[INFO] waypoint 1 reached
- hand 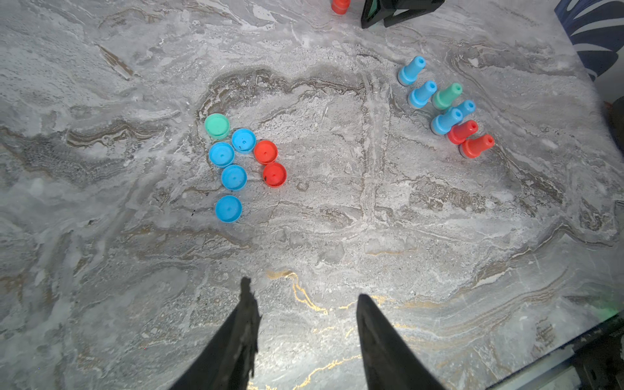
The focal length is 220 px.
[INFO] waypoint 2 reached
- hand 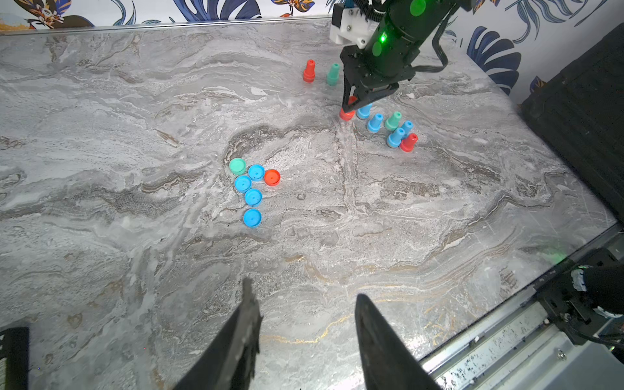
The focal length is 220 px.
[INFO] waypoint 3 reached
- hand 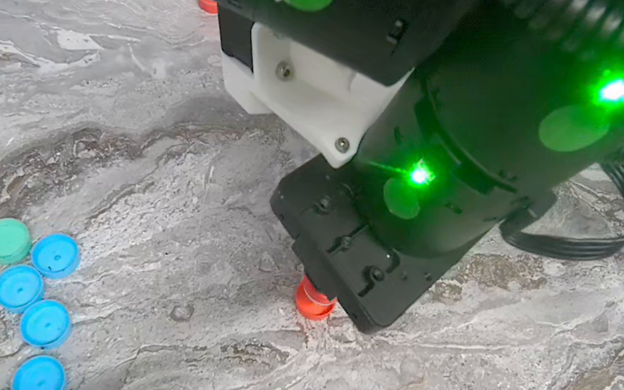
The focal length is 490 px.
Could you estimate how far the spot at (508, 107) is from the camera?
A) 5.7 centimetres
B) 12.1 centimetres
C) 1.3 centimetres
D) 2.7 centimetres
B) 12.1 centimetres
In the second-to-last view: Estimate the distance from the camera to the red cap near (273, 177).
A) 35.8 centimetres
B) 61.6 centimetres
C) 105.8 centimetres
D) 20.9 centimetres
A) 35.8 centimetres
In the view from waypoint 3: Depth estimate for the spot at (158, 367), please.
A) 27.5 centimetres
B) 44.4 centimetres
A) 27.5 centimetres
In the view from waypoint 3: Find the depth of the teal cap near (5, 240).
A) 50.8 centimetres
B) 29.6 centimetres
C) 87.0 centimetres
B) 29.6 centimetres
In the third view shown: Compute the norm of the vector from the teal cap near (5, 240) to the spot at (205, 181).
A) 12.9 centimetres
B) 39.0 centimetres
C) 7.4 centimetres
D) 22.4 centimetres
A) 12.9 centimetres
